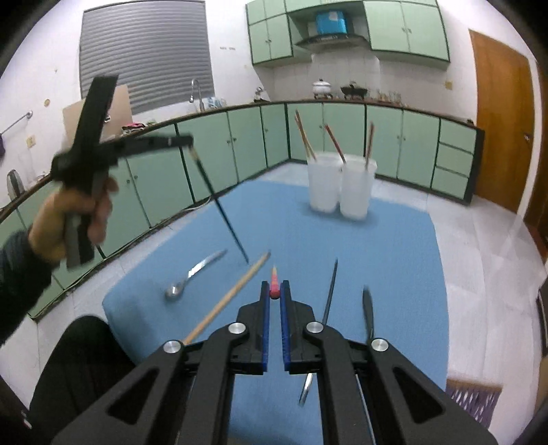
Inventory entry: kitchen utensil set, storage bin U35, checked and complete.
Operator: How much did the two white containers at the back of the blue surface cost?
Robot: I can't tell from the photo
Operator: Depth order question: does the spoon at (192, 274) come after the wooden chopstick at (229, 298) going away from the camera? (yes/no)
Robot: yes
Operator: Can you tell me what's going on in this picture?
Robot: A kitchen with pale green cabinets has a blue surface scattered with sticks and utensils, two white containers holding more sticks, and a hand holding a black device at the left.
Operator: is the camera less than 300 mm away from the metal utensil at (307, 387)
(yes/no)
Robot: yes
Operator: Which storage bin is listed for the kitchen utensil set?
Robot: U35
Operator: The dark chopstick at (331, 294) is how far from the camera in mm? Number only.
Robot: 294
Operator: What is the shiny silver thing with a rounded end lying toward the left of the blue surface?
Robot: A spoon
